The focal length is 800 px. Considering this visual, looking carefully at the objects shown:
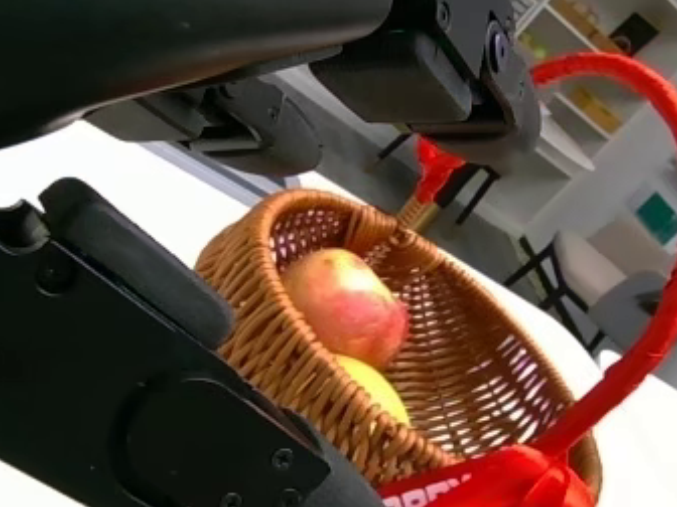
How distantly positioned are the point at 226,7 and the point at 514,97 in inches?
3.30

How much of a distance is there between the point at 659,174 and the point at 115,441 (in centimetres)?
387.2

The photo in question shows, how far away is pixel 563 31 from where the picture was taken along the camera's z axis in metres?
3.777

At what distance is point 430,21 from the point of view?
11.9cm

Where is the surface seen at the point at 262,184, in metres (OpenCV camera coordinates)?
(-0.053, -0.050, 0.572)

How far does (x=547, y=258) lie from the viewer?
145.48 inches

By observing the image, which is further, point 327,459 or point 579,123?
point 579,123

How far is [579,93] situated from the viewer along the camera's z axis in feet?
12.734

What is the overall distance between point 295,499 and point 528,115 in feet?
0.292

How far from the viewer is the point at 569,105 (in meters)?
3.879

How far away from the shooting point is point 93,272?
0.289 ft

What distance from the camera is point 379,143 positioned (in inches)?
151.19

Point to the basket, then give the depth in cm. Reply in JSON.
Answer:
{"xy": [476, 379], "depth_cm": 41.4}

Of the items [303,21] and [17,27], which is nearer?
[17,27]

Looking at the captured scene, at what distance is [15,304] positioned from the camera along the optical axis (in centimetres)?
8.2

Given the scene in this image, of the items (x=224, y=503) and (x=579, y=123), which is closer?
(x=224, y=503)

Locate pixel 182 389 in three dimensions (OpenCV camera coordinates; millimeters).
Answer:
(-18, 16, 93)
